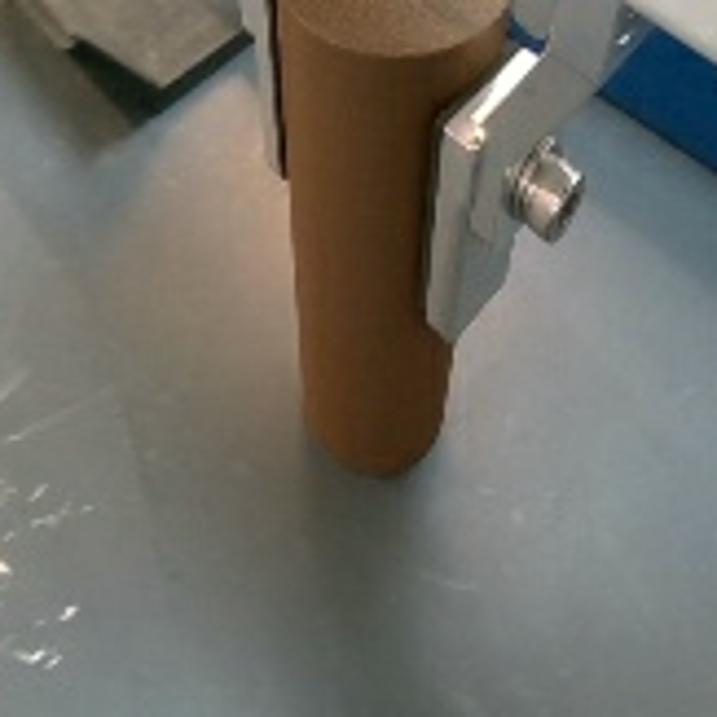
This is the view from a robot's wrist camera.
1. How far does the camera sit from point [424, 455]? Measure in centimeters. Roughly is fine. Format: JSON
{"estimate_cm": 18}
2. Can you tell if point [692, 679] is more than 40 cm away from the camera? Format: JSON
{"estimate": false}
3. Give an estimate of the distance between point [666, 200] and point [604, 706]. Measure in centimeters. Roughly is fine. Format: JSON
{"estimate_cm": 13}
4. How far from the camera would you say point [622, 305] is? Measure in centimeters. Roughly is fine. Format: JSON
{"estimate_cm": 21}
